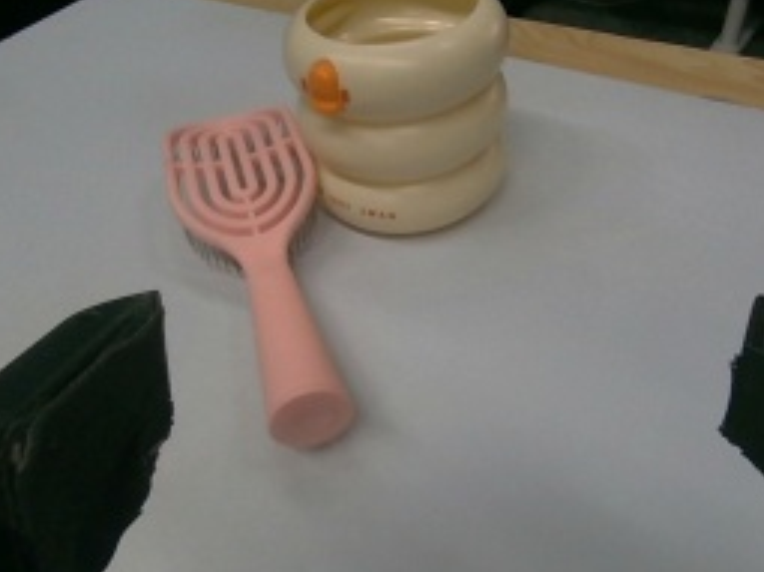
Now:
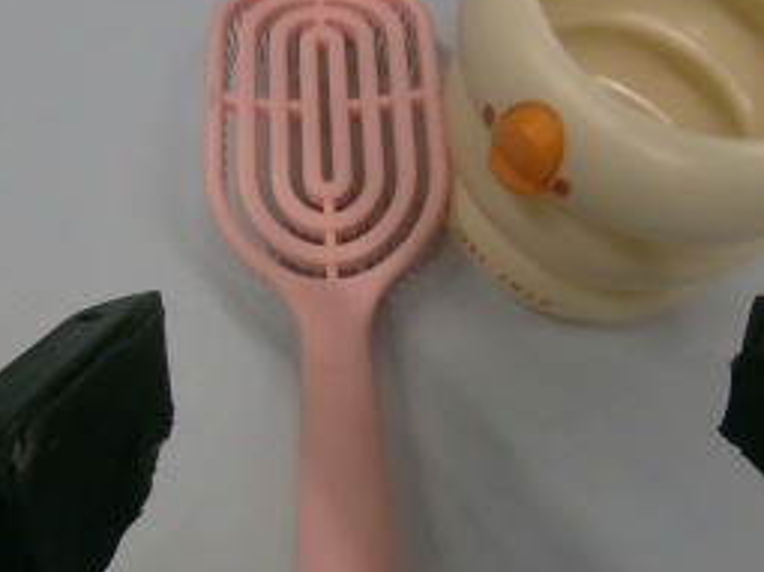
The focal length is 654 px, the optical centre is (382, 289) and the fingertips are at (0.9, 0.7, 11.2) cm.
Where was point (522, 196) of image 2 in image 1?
[333, 118]
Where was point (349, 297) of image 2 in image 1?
[269, 241]
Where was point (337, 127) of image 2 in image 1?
[245, 167]
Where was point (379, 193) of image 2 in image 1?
[275, 188]
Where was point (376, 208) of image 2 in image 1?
[275, 194]
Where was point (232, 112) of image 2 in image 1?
[181, 172]
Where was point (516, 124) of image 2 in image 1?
[314, 74]
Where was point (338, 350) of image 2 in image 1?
[270, 272]
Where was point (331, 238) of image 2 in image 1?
[251, 214]
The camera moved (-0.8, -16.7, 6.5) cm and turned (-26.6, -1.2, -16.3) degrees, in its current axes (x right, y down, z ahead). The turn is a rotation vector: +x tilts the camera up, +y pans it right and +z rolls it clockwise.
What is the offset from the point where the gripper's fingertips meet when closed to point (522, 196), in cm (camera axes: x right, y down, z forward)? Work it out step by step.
Same point in image 1: (333, 118)
Lens distortion: small
Without the rotation = (333, 118) rotated by (26.6, 1.2, 16.3) degrees = (451, -287)
Parallax in y = -287 − 196 = -483 px
Pixels from centre = -287 − 289 = -576 px
Depth = (focal length × move down − pixels from centre × move ahead) ÷ parallax = (654 × (-16.7) − (-576) × 6.5) ÷ (-483) = (-10921.8 − (-3744)) ÷ (-483) = -7177.8 ÷ (-483) = 14.9 cm
Right of the camera = (x − centre x) × depth ÷ focal length = (522 − 382) × 14.9 ÷ 654 = 3.2 cm
Down from the camera = (y − centre y) × depth ÷ focal length = (196 − 289) × 14.9 ÷ 654 = -2.1 cm
Offset = (right, down, depth) − fingertips = (3.2, -2.1, 14.9) − (0.9, 0.7, 11.2) = (2.3, -2.8, 3.7) cm
Is that point where the fingertips would close? no
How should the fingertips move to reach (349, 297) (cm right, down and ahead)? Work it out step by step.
Same point in image 1: (269, 241)
Lens distortion: small
Without the rotation = (269, 241) rotated by (26.6, 1.2, 16.3) degrees = (334, -131)
Parallax in y = -131 − 297 = -428 px
Pixels from centre = -131 − 289 = -420 px
Depth = (focal length × move down − pixels from centre × move ahead) ÷ parallax = (654 × (-16.7) − (-420) × 6.5) ÷ (-428) = (-10921.8 − (-2730)) ÷ (-428) = -8191.8 ÷ (-428) = 19.1 cm
Right of the camera = (x − centre x) × depth ÷ focal length = (349 − 382) × 19.1 ÷ 654 = -1.0 cm
Down from the camera = (y − centre y) × depth ÷ focal length = (297 − 289) × 19.1 ÷ 654 = 0.2 cm
Offset = (right, down, depth) − fingertips = (-1.0, 0.2, 19.1) − (0.9, 0.7, 11.2) = (-1.9, -0.5, 7.9) cm
Is that point where the fingertips would close? no
